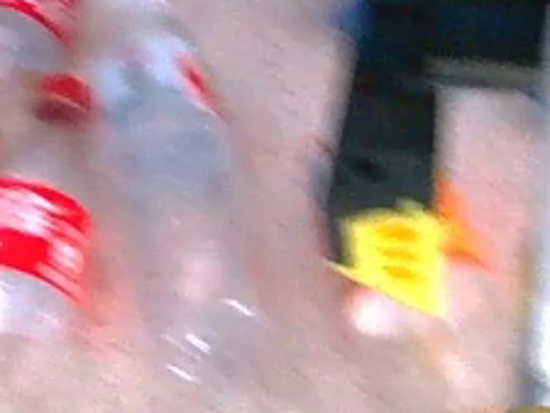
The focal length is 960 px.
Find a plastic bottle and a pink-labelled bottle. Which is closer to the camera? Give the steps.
Plastic bottle: at (174, 189), depth: about 40.7 cm
Pink-labelled bottle: at (23, 13), depth: about 51.8 cm
Compare the depths: 40.7 < 51.8
Closer: plastic bottle
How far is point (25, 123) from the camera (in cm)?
49.6
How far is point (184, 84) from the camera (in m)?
0.444
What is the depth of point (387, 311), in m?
0.404
